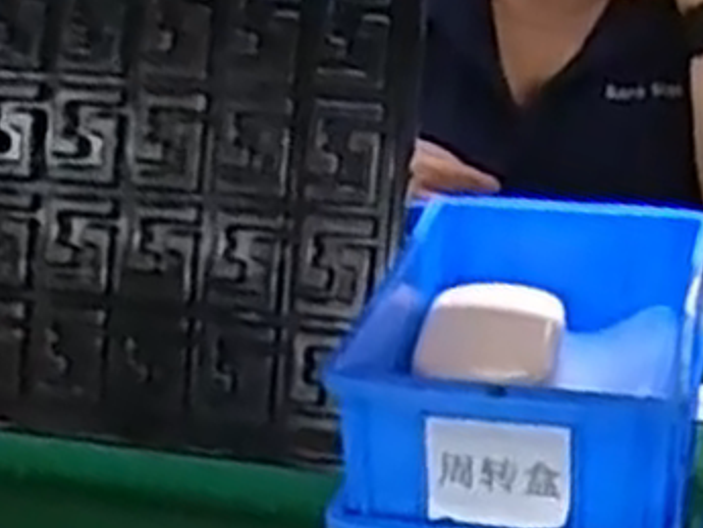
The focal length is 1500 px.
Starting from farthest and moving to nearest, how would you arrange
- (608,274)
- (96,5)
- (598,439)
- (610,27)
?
(610,27) → (96,5) → (608,274) → (598,439)

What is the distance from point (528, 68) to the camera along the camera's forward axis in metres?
1.056

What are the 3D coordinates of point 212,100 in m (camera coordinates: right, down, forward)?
(-0.069, -0.081, 0.749)

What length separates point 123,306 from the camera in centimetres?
77.0

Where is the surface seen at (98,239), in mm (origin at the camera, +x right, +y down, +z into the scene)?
(-129, -13, 771)

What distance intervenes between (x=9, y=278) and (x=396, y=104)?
0.227m

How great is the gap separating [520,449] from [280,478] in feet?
0.725

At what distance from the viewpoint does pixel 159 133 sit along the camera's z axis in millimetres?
759

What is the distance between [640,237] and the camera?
0.693 m

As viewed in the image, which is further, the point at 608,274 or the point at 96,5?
the point at 96,5

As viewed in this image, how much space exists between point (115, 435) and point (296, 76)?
207 millimetres

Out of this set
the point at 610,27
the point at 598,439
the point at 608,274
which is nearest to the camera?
the point at 598,439

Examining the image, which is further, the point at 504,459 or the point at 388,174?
the point at 388,174

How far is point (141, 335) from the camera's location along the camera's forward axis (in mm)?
766

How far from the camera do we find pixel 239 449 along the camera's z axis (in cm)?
74.8

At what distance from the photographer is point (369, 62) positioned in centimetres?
72.1

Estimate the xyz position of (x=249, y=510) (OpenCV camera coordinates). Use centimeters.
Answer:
(-5.1, 12.4, 75.7)

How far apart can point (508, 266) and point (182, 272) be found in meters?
0.167

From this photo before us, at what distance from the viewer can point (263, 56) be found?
29.11 inches

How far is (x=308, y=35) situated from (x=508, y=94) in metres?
0.361

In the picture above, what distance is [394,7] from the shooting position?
0.718 meters

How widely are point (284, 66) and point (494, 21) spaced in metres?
0.352
